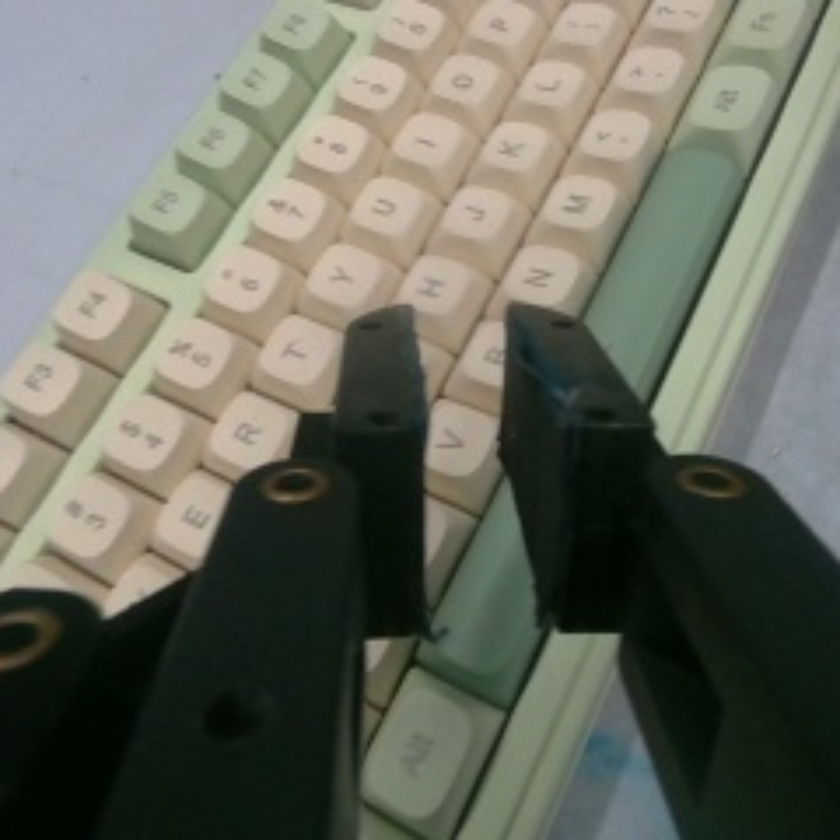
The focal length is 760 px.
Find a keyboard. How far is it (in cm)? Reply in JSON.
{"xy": [442, 155], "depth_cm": 16.6}
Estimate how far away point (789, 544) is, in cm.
6.8
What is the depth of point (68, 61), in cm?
26.4
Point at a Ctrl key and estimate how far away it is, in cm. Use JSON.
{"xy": [439, 729], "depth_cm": 12.0}
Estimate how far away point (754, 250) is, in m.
0.15
